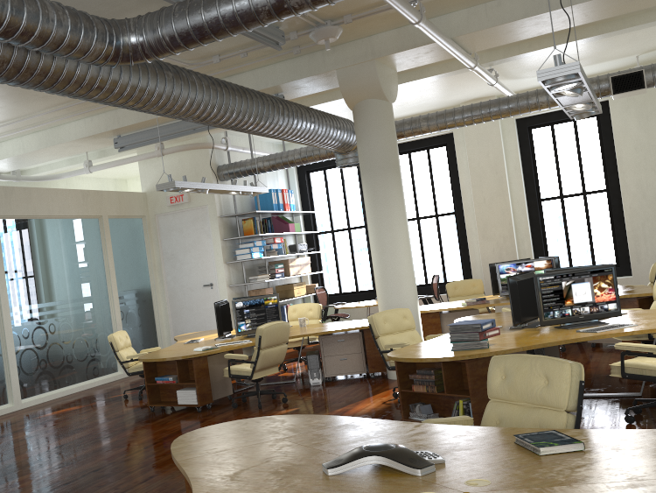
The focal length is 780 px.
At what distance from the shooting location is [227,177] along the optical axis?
49.3ft

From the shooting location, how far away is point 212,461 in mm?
3971

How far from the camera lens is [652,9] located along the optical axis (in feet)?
38.8

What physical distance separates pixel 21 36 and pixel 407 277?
22.6 feet

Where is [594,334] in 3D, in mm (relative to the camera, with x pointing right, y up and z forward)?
(2260, -785, 7531)

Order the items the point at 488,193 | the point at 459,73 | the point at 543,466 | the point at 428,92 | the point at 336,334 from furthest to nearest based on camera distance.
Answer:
the point at 488,193
the point at 428,92
the point at 459,73
the point at 336,334
the point at 543,466

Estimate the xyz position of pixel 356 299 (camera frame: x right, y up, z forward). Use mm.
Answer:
(599, -1182, 18045)

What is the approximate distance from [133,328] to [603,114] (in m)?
9.71

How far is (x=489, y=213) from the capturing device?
1663 centimetres

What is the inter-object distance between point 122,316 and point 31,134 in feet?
12.6

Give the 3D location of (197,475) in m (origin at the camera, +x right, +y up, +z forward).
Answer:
(-0.62, -1.11, 3.71)

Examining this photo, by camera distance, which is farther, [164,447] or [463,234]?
[463,234]

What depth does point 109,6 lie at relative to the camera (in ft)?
24.4

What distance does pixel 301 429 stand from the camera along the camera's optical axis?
4571mm

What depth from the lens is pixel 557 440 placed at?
374cm

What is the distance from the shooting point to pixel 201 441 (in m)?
4.45

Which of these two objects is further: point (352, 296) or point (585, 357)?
point (352, 296)

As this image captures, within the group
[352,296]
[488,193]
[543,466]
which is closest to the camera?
[543,466]

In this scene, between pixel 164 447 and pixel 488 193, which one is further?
pixel 488 193

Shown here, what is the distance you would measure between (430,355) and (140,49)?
367 cm

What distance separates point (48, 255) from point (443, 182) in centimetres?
1402

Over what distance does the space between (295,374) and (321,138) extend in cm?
360

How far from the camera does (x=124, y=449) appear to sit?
25.5 feet
